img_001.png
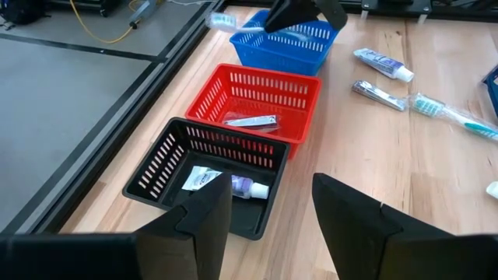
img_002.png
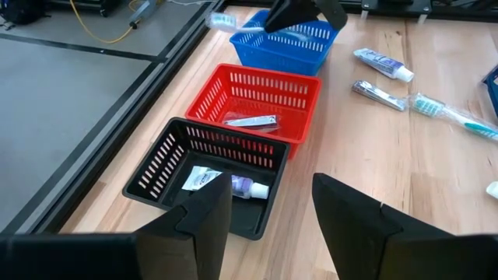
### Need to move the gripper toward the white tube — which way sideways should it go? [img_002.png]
right

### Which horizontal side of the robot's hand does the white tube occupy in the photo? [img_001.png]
right

